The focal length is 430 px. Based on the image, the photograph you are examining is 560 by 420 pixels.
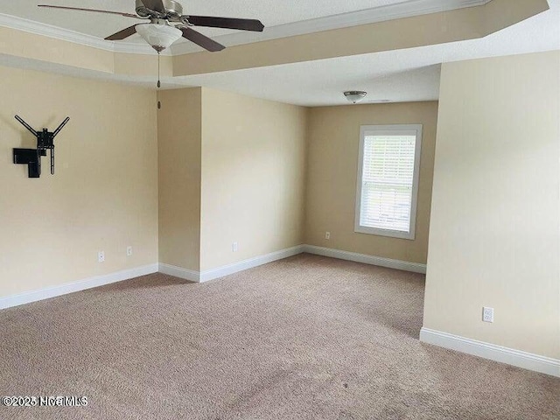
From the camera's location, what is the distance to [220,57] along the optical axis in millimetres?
3965

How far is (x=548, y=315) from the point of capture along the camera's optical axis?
3.06m

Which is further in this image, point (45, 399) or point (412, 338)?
point (412, 338)

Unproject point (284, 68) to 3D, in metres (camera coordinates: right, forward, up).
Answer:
(0.04, 3.75, 1.24)

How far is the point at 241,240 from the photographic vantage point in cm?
565

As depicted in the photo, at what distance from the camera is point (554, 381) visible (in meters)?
2.97

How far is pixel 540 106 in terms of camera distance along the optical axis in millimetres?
2973

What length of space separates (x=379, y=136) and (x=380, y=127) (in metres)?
0.14

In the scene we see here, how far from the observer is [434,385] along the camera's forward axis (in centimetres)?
290

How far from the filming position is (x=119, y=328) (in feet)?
12.1

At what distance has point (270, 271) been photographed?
568 centimetres

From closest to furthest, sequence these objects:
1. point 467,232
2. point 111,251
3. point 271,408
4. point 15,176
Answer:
point 271,408 < point 467,232 < point 15,176 < point 111,251

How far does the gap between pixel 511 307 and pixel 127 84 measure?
4370 mm

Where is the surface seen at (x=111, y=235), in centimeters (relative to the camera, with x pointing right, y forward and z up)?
(-196, 496, -30)

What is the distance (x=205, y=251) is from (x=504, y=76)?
355cm

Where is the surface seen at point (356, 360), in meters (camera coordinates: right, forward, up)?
(0.58, 3.25, -1.14)

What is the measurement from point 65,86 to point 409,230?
14.9 ft

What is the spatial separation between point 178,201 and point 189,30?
303 centimetres

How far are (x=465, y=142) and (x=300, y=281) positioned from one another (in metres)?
2.72

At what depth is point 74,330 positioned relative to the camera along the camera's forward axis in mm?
3635

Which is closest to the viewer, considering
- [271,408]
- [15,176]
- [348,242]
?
[271,408]

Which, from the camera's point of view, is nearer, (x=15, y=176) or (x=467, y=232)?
(x=467, y=232)

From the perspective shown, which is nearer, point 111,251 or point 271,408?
point 271,408
